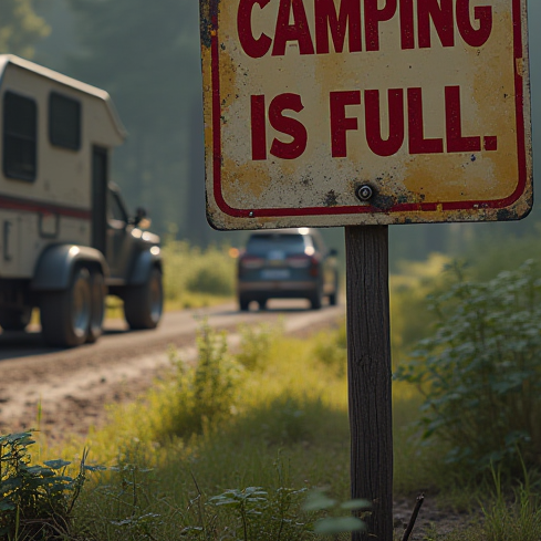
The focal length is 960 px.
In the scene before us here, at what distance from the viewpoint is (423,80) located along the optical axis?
9.59 feet

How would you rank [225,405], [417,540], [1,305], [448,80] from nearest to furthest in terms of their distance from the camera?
[448,80], [417,540], [225,405], [1,305]

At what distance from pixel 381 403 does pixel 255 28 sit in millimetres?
1291

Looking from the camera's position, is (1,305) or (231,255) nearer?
(1,305)

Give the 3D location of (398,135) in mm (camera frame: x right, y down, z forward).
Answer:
(398, -419, 2959)

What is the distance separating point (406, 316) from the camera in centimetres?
1369

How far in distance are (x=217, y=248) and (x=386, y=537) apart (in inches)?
1327

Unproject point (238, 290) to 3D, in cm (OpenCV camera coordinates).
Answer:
(-64, 38, 1997)

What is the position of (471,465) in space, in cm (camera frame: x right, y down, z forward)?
(98, 93, 473)

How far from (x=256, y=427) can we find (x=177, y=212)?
5259 cm

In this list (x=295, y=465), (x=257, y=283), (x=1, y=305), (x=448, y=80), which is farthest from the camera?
(x=257, y=283)

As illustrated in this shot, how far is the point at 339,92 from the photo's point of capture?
9.76 ft

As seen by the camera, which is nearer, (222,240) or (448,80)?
(448,80)

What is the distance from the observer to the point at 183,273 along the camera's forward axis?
27.7m

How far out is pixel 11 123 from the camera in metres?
11.5

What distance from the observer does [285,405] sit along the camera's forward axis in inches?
262

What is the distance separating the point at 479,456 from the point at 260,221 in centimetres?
223

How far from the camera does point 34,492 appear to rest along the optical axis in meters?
3.46

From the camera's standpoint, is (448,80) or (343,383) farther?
(343,383)

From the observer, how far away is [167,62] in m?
40.0

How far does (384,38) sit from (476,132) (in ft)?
1.35

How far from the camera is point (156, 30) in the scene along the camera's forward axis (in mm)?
39857
